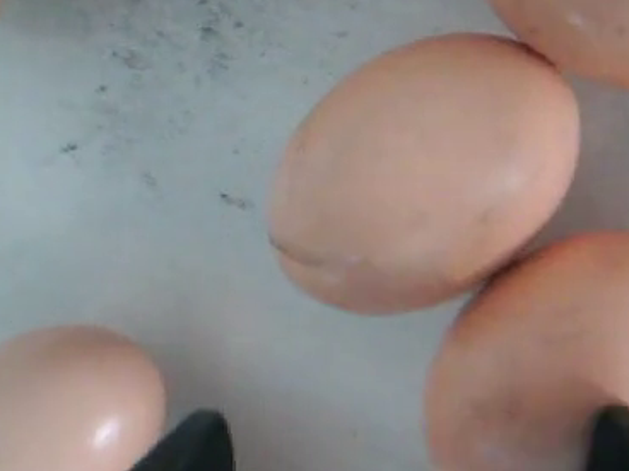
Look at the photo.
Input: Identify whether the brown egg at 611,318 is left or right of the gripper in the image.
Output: right
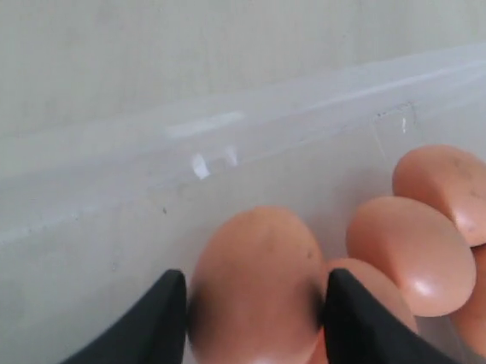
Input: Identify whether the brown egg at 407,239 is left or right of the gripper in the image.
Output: right
